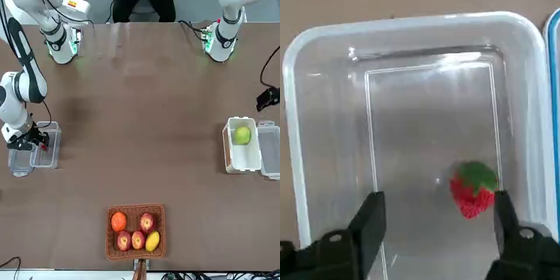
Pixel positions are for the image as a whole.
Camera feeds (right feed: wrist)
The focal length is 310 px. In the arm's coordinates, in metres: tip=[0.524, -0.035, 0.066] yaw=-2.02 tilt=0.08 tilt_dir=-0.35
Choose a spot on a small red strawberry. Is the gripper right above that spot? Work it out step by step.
Small red strawberry: at (472, 194)
Spot straight below the gripper: (447, 168)
Offset right in the picture ~ 0.017 m
Offset up in the picture ~ -0.012 m
Picture right, in the arm's axes = (cos(yaw), sin(yaw)) = (cos(-2.02), sin(-2.02)) = (-0.434, -0.901)
Picture up, in the arm's axes = (-sin(yaw), cos(yaw)) = (0.901, -0.434)
Move = offset right * picture right + offset up * picture up = 0.017 * (-0.434, -0.901) + (-0.012) * (0.901, -0.434) = (-0.018, -0.010) m
Goal = tip + move = (0.524, -0.035) + (-0.018, -0.010) = (0.506, -0.045) m
Distance to move = sqrt((-0.018)**2 + (-0.010)**2) = 0.021 m
Lined up (within 0.02 m)? 0.021 >= 0.02, so no
